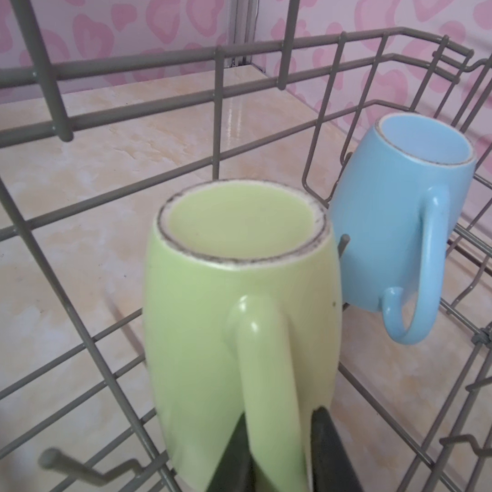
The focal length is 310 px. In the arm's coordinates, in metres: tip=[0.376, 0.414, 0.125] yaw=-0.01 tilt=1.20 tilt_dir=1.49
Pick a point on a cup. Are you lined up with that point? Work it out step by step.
Cup: at (243, 290)
Spot straight below the gripper: (278, 429)
Gap right in the picture ≈ -0.016 m
Gap up in the picture ≈ 0.023 m
Picture right, in the arm's axes = (cos(yaw), sin(yaw)) = (cos(-0.01), sin(-0.01)) = (1.000, -0.010)
Picture up, in the arm's axes = (-sin(yaw), cos(yaw)) = (0.010, 1.000)
Move = gap right × picture right + gap up × picture up = -0.016 × (1.000, -0.010) + 0.023 × (0.010, 1.000) = (-0.016, 0.023) m
Target = tip + move = (0.376, 0.414) + (-0.016, 0.023) = (0.360, 0.437) m
Length of the move = √((-0.016)² + 0.023²) = 0.028 m
Lined up (within 0.02 m)? 0.028 ≥ 0.02, so no
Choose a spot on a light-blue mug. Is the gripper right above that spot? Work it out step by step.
Light-blue mug: at (407, 176)
Spot straight below the gripper: (278, 429)
Gap right in the picture ≈ 0.063 m
Gap up in the picture ≈ 0.110 m
Picture right, in the arm's axes = (cos(yaw), sin(yaw)) = (cos(-0.01), sin(-0.01)) = (1.000, -0.010)
Picture up, in the arm's axes = (-sin(yaw), cos(yaw)) = (0.010, 1.000)
Move = gap right × picture right + gap up × picture up = 0.063 × (1.000, -0.010) + 0.110 × (0.010, 1.000) = (0.064, 0.109) m
Target = tip + move = (0.376, 0.414) + (0.064, 0.109) = (0.440, 0.523) m
Length of the move = √(0.064² + 0.109²) = 0.126 m
Lined up (within 0.02 m)? 0.126 ≥ 0.02, so no
